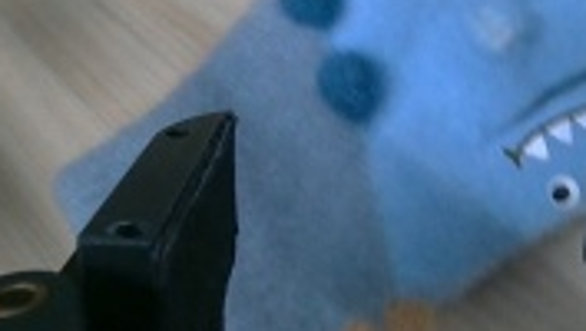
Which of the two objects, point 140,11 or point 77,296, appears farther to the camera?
point 140,11

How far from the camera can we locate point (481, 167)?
0.447 feet

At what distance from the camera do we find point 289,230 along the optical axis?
141 mm

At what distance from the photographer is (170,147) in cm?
9.1

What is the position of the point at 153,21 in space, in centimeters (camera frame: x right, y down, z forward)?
(-3.5, -3.7, 18.5)

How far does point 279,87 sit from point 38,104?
0.249 ft

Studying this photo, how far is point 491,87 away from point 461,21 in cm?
1.5

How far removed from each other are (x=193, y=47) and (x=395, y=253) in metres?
0.08

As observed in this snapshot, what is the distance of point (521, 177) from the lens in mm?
134

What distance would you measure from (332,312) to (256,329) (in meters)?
0.01

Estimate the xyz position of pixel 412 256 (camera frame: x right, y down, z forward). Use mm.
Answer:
(22, 17, 134)

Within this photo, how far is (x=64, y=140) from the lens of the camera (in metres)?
0.18

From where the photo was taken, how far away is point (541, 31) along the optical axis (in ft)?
0.46

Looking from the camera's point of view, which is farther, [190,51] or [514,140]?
[190,51]

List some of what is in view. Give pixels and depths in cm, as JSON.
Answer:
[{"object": "glove", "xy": [438, 77], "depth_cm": 14.0}]

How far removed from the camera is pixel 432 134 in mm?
138

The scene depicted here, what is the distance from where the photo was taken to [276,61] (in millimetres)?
148
